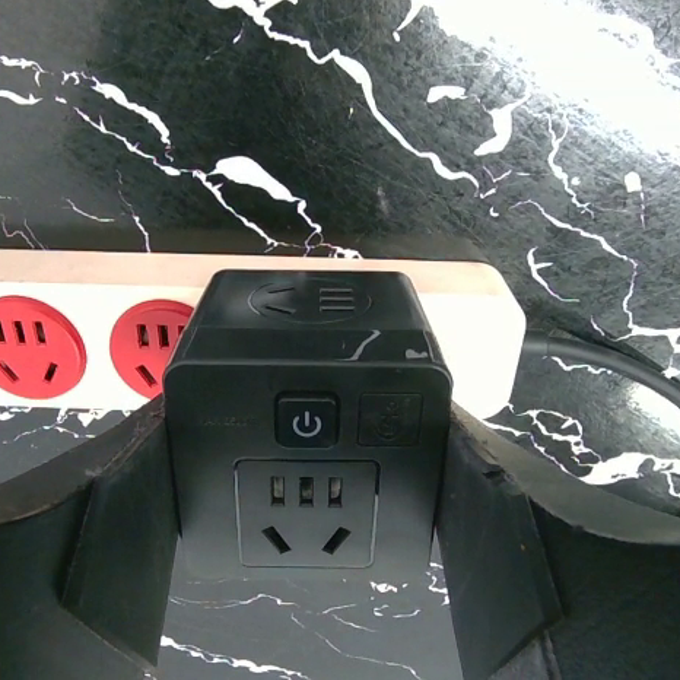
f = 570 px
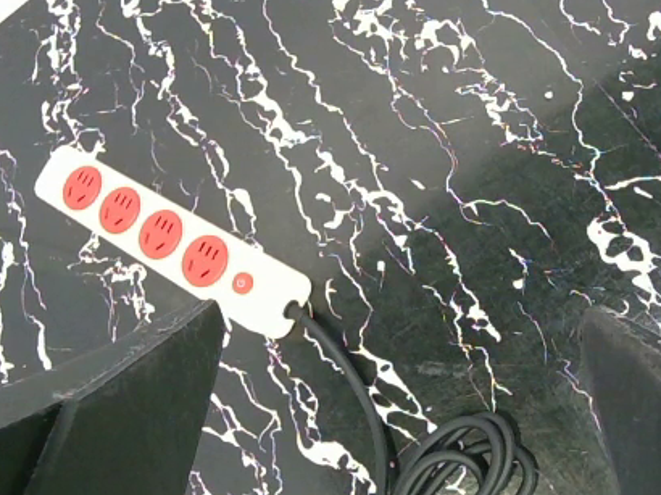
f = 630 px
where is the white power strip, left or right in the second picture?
left
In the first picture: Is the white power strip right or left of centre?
right
